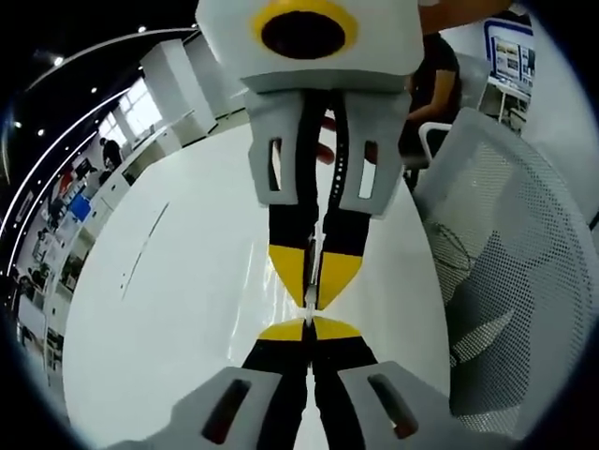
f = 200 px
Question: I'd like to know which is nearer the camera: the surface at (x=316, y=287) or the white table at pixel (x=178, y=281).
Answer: surface at (x=316, y=287)

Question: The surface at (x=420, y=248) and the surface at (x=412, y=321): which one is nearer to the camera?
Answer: surface at (x=412, y=321)

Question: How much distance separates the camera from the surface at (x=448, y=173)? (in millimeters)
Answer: 224

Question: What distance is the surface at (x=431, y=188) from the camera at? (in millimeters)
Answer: 262

